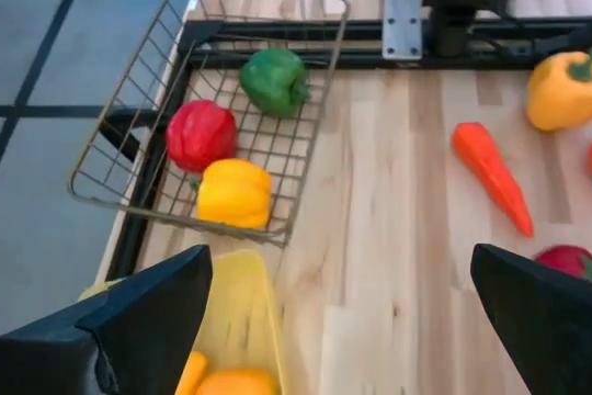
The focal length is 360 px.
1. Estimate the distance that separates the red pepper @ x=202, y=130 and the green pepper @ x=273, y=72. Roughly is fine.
11 cm.
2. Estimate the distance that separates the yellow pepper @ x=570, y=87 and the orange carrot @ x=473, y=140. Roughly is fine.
11 cm.
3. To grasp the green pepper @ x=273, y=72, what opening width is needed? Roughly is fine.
8 cm.
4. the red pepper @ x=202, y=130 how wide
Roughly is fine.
8 cm.
